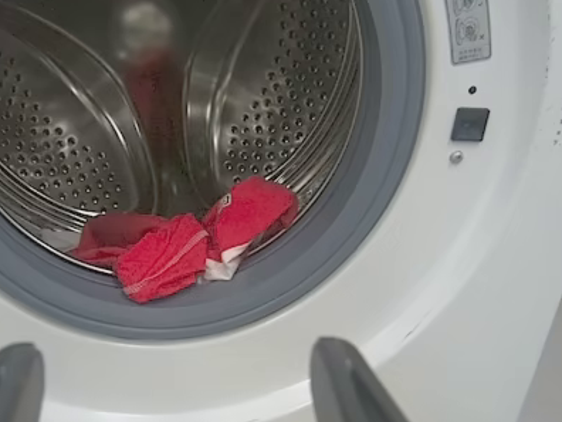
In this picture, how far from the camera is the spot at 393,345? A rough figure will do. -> About 0.52 metres.
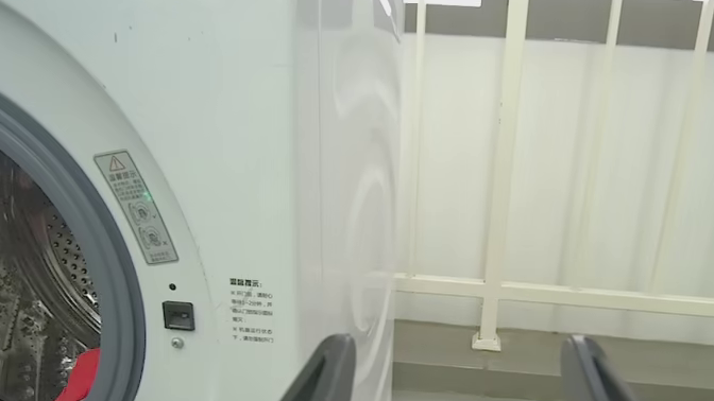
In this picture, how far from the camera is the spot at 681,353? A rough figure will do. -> About 1.21 metres.
